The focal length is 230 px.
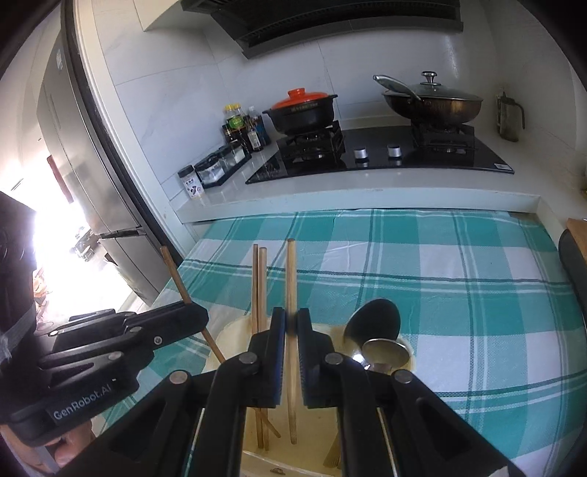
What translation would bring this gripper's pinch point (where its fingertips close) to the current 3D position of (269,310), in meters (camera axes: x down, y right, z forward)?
(0.054, -0.033, 0.224)

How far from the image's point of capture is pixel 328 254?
1.326 feet

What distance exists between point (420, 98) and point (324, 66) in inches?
20.57

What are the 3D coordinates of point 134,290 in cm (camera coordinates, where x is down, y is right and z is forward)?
(31.8, -135.8, 162.8)

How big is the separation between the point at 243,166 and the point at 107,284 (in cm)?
363.3

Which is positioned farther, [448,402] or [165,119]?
[165,119]

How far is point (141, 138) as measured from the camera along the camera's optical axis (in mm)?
521

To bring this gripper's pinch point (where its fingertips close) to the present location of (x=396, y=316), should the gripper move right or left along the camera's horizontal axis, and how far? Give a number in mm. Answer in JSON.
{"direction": "right", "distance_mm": 66}

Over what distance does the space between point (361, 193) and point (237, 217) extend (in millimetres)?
336

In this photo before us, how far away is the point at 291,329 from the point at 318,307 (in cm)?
21.9

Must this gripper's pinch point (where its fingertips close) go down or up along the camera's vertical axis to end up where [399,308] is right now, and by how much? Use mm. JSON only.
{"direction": "down", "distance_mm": 40}

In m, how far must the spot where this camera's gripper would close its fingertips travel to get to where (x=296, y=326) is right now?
0.014

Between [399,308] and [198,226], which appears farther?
[198,226]

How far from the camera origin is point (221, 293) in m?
0.413

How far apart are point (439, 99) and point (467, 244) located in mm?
358

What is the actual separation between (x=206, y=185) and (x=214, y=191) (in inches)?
2.34

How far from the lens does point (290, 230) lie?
0.491 metres

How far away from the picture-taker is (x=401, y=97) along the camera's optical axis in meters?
0.416

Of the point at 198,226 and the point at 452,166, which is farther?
the point at 198,226

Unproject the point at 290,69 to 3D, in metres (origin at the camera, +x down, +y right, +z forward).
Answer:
(-0.782, 0.004, 0.721)

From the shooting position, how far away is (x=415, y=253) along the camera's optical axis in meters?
0.340

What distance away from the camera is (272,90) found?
81.0 centimetres

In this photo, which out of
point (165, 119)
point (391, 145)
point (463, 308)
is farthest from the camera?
point (165, 119)

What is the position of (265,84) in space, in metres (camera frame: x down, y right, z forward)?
(-0.755, -0.107, 0.795)

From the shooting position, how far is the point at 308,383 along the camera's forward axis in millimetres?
71

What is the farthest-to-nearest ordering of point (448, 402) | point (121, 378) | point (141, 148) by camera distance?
point (141, 148) > point (448, 402) > point (121, 378)

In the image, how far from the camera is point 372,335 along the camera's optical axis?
132 millimetres
